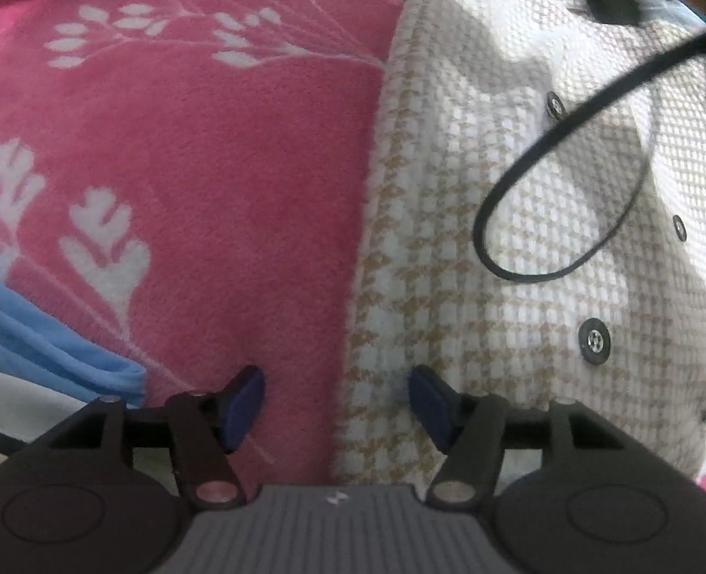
### How far is the light blue cloth near 37,321 located from the pink blanket near 204,181? No need to be exact.
Approximately 10 centimetres.

### The point at 102,123 vs the light blue cloth near 37,321, which is nearer the lens?
The light blue cloth near 37,321.

### the pink blanket near 204,181 further from lens than the point at 121,395
True or false?
True.

### Camera distance of the point at 101,155? No need to be exact.
Approximately 16 centimetres.

### I need the actual distance from the point at 71,309 to the point at 102,123, not the on-screen one. No need to be exact.
Approximately 10 centimetres.

### Roughly how far is the point at 345,43 from the point at 101,155 in the actual scene? No need to be exact.
Approximately 18 centimetres.

### Is the gap between the camera and the point at 345,43 smaller than 40 centimetres? True or false?
True.

### Is the point at 236,514 further away from the camera than the point at 259,271? True or false?
False.

